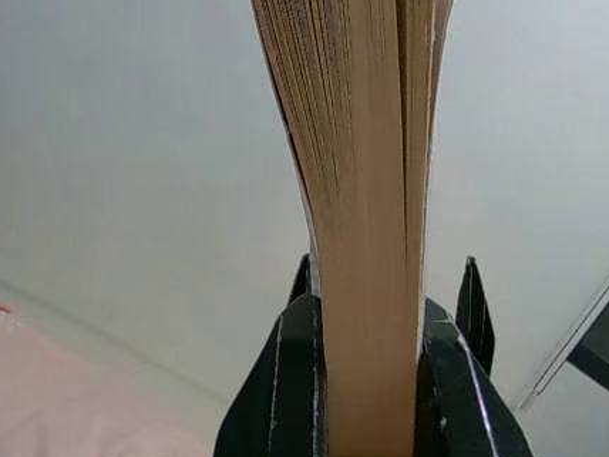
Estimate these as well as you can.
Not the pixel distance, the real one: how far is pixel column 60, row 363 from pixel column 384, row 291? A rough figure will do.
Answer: 90 centimetres.
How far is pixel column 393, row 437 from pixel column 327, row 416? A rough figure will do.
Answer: 1 centimetre.
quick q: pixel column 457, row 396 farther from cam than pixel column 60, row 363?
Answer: No.
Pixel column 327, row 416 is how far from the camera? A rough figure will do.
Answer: 7 centimetres.
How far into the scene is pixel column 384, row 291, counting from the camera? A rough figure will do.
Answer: 7 centimetres.
